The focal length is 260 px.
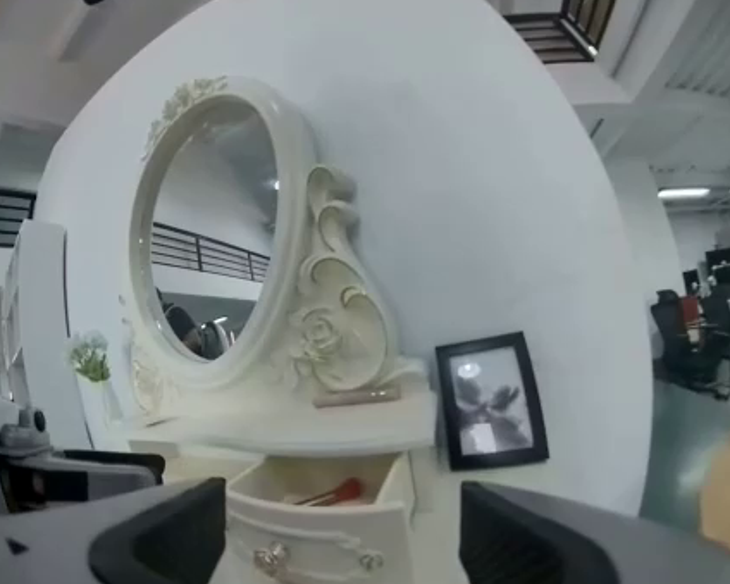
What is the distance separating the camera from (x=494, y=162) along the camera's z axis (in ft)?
1.122

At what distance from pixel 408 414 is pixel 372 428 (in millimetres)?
42

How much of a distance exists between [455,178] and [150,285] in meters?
0.676

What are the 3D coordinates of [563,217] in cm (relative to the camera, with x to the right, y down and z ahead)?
(25.8, -10.7, 30.5)

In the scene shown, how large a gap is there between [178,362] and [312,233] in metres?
0.371

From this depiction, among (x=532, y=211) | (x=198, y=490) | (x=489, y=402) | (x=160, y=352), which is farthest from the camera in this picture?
(x=160, y=352)

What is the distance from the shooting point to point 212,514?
0.173 ft

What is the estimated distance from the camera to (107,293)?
51.4 centimetres

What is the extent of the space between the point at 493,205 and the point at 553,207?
0.265 ft

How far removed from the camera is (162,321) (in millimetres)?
499

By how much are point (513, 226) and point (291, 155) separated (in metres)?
0.321

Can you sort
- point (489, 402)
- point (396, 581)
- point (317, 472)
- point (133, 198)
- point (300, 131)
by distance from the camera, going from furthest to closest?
point (133, 198)
point (300, 131)
point (489, 402)
point (317, 472)
point (396, 581)

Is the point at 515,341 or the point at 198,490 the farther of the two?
the point at 515,341

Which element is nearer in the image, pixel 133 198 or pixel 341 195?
pixel 341 195

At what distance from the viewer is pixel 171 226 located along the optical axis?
546mm

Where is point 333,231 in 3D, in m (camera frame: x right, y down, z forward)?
(-0.042, -0.082, 0.354)

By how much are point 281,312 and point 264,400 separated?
0.477ft

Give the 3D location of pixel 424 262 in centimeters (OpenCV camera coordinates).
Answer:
(8.0, -4.0, 35.5)

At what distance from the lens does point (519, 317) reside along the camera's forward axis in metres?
0.306

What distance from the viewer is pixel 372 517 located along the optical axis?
109 millimetres

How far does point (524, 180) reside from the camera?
327 millimetres

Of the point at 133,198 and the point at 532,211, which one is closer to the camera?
the point at 532,211

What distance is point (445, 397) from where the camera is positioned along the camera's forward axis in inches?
11.53
